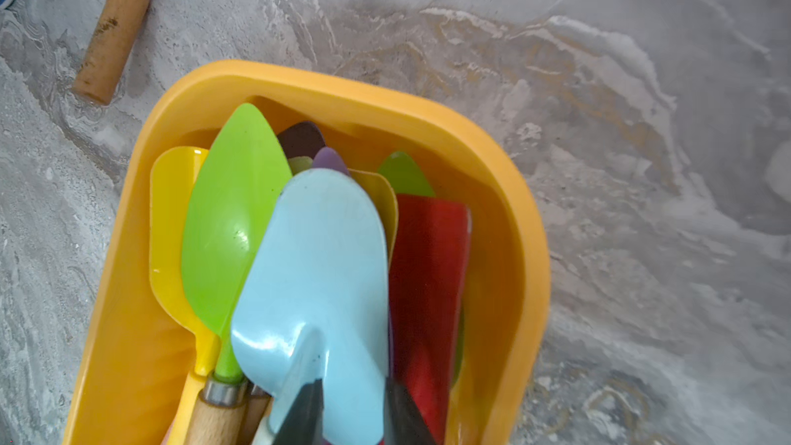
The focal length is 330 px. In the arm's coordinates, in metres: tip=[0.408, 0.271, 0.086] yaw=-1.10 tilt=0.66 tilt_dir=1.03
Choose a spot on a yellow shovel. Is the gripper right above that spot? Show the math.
Yellow shovel: pixel (119, 30)
Spot straight below the gripper: (369, 388)
Gap right in the image ≈ -0.195 m
Gap up in the image ≈ 0.173 m
Image right, in the arm's axes = (cos(yaw), sin(yaw)) = (cos(-1.10), sin(-1.10)) = (0.454, -0.891)
Image up, in the arm's axes = (-sin(yaw), cos(yaw)) = (0.891, 0.454)
Move = gap right × image right + gap up × image up = -0.195 × (0.454, -0.891) + 0.173 × (0.891, 0.454) = (0.066, 0.252) m
New position = tip + move = (0.408, 0.271) + (0.066, 0.252) = (0.474, 0.523) m
Length of the move = √(0.066² + 0.252²) = 0.260 m
Lined up (within 0.02 m)? 0.260 ≥ 0.02, so no
